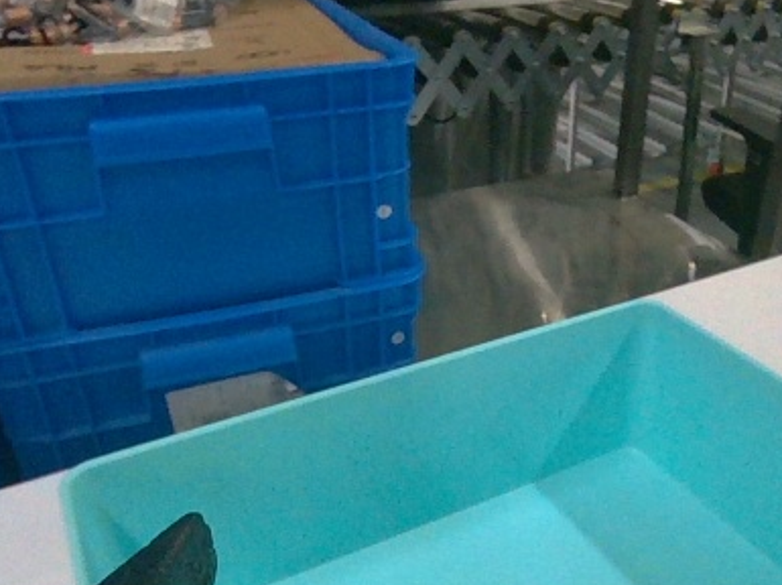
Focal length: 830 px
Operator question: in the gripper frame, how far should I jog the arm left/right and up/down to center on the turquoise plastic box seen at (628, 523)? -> Right by 7.0 centimetres and down by 24.9 centimetres
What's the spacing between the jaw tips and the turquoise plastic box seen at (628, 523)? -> Approx. 37.0 centimetres
